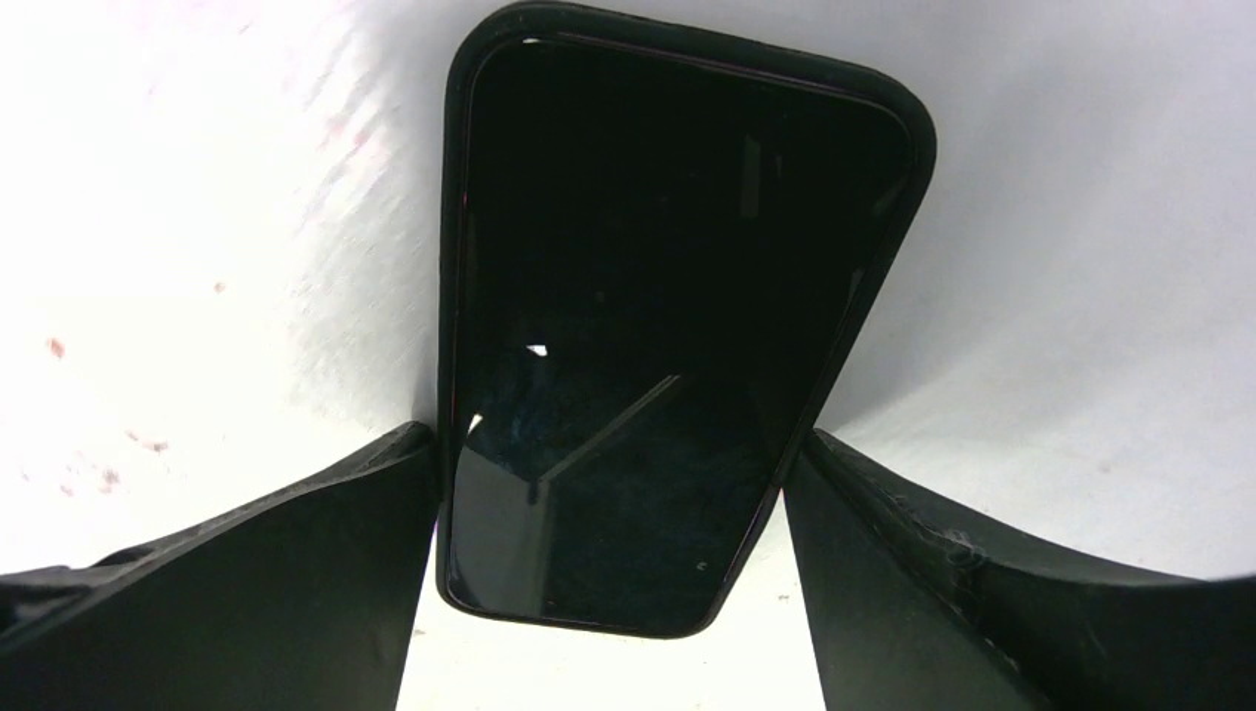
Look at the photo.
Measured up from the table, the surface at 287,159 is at 0.0 inches.
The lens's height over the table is 4.3 inches.
